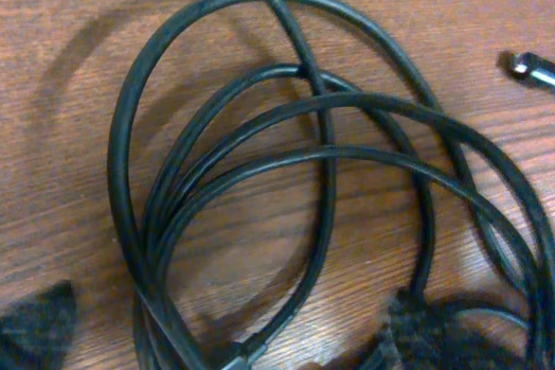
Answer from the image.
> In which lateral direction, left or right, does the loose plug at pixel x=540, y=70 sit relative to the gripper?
The loose plug at pixel x=540, y=70? right.
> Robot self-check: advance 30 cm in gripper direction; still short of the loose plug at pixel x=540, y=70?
Nope.
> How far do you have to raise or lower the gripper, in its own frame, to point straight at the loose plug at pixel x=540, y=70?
You'd move 4.5 cm up.
